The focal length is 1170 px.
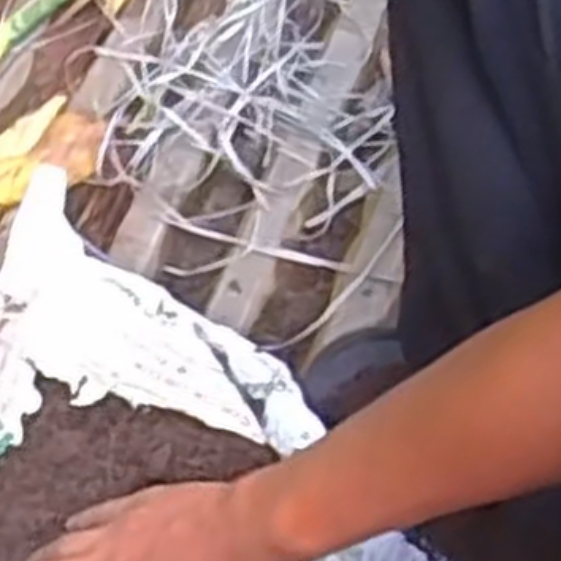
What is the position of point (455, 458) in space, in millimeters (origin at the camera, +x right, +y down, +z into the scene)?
(76, 76, 509)

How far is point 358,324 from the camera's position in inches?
32.16

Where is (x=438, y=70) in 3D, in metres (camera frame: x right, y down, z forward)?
(0.077, -0.103, 0.562)

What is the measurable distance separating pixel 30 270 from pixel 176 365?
11.3 centimetres

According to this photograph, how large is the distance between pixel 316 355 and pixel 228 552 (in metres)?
0.219

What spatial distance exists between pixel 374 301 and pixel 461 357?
1.062ft

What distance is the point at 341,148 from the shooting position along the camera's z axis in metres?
0.862

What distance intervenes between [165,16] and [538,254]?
1.382ft

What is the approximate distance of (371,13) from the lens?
0.908 metres

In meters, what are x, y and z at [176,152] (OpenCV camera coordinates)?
(-0.077, -0.096, 0.871)

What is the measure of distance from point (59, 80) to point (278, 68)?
16.9 cm

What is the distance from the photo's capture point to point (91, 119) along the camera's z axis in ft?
2.848

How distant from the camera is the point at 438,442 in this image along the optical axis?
0.509m

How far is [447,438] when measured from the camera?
1.652 ft

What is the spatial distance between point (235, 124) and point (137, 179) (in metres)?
0.082

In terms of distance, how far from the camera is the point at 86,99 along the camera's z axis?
2.915 feet

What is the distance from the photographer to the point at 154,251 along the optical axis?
85.3cm

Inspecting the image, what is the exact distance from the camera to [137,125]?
2.881 ft
